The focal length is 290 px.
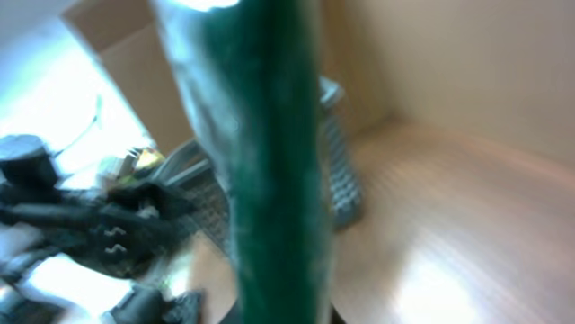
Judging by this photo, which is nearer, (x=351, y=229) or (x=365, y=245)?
(x=365, y=245)

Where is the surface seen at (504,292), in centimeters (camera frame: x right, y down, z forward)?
(29.4, 17.6, 38.6)

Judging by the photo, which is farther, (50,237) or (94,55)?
(94,55)

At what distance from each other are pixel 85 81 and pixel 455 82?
8.133 feet

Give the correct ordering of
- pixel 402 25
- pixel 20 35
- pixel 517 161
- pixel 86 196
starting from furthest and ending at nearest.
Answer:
pixel 20 35 > pixel 402 25 > pixel 517 161 > pixel 86 196

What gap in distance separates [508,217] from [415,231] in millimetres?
147

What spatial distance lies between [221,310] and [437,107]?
2.374 ft

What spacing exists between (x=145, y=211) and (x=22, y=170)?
0.146m

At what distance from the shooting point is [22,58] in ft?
6.823

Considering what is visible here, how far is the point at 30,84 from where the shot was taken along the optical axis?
2142 millimetres

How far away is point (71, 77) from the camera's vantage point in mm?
2175

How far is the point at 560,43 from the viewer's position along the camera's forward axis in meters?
0.409

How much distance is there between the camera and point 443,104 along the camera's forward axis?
2.426 ft

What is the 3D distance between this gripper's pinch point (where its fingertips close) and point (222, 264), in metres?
0.692

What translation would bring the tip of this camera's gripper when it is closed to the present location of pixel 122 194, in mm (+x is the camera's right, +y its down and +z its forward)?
(-203, 7, 269)

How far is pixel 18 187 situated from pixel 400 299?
52.2 cm

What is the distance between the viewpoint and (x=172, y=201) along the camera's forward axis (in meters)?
0.418

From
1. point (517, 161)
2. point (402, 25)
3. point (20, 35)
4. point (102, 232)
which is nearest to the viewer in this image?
point (102, 232)

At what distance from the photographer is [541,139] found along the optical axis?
51.7 centimetres

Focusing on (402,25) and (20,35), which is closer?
(402,25)

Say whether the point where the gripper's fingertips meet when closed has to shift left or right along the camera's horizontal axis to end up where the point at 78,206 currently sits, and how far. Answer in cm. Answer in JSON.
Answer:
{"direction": "left", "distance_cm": 23.9}

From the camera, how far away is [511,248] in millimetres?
432

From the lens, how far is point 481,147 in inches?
26.21

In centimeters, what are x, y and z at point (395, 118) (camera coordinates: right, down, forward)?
(38.5, -14.8, 100.8)

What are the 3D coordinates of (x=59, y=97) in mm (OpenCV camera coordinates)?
(-1720, -485, 2206)

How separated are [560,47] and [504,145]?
0.247m

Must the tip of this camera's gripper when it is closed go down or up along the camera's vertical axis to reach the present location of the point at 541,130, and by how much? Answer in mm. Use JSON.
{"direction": "up", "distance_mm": 89}
